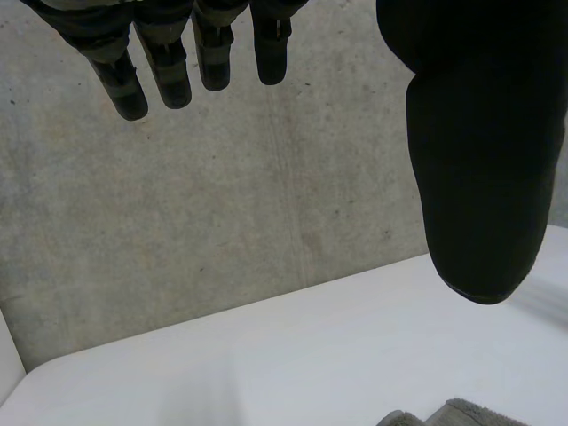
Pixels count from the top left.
Measured from the camera, the spot at (67,101) is 60.0 centimeters away.
Relative to the camera, the spot at (421,404) sits at a depth of 42.0 centimeters.
The camera sees the spot at (309,397) at a depth of 45.7 centimeters.
The spot at (121,227) sits 65.9 centimeters from the camera.
The distance between the lens and the spot at (252,258) is 73.6 centimeters.
The distance between the lens and the spot at (98,286) is 66.8 centimeters.
The z-distance from the camera to the spot at (210,103) is 65.9 centimeters.
